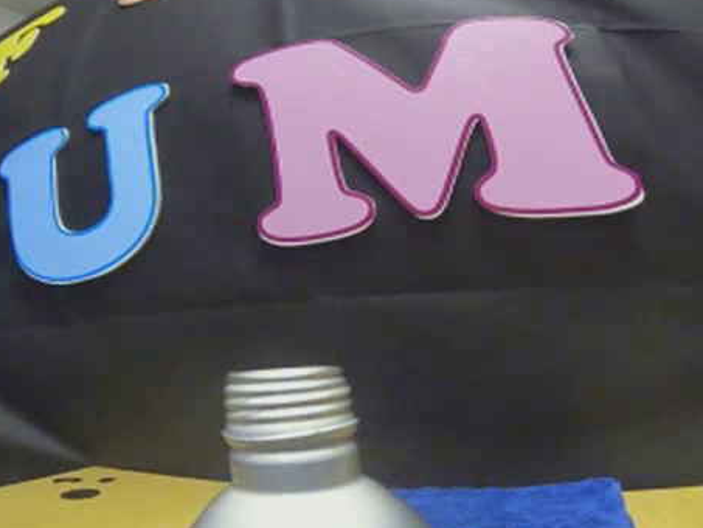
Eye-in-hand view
**Question:** What's the camera depth reading for the spot at pixel (159, 210) in mm?
**Answer:** That's 533 mm.

**Question:** What's the camera depth reading for the spot at pixel (230, 112) in mm?
**Answer:** That's 538 mm.

**Question:** What's the camera depth reading for the spot at pixel (550, 112) in mm?
**Answer:** That's 412 mm.

**Question:** What's the camera depth reading for the spot at pixel (101, 309) in mm?
**Answer:** That's 532 mm.

**Question:** What's the camera depth reading for the spot at pixel (609, 250) in mm?
**Answer:** That's 395 mm.

**Question:** What's the camera depth reading for the spot at pixel (390, 429) in mm?
**Answer:** That's 457 mm.

**Question:** depth of the spot at pixel (232, 511)
[mm]
**Answer:** It's 95 mm away.

